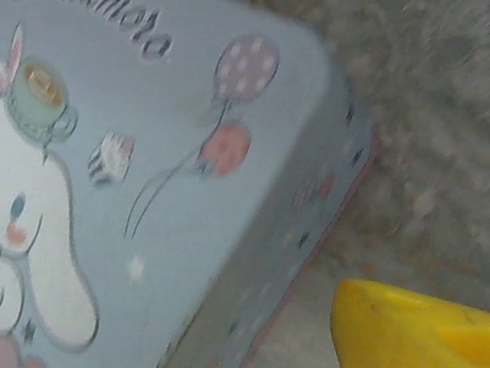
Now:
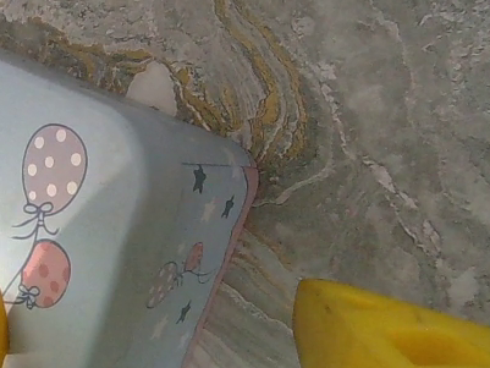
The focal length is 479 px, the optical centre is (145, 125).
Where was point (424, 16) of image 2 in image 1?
[404, 6]
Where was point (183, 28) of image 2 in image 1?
hidden
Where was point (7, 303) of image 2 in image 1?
moved
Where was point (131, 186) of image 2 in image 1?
moved
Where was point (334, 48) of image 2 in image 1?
[337, 30]
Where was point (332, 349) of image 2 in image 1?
on the gripper
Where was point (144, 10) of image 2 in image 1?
hidden
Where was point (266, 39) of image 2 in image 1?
hidden
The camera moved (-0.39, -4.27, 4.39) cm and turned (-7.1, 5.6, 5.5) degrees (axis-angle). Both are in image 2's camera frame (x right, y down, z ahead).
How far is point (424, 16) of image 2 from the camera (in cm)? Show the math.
In image 1: (404, 6)
Lens distortion: small
Without the rotation = (404, 6) rotated by (7.1, -5.6, -5.5) degrees = (341, -75)
Shift in y = -75 - 16 = -91 px
Pixels from centre = -75 - 125 = -200 px
Depth = (focal length * move down - pixels from centre * move ahead) / shift = (479 * (-4.27) - (-200) * 4.39) / (-91) = (-2045.33 - (-878)) / (-91) = -1167.33 / (-91) = 12.8 cm
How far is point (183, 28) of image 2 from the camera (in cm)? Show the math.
In image 1: hidden, so can't triangulate
Depth ≈ 16.3 cm
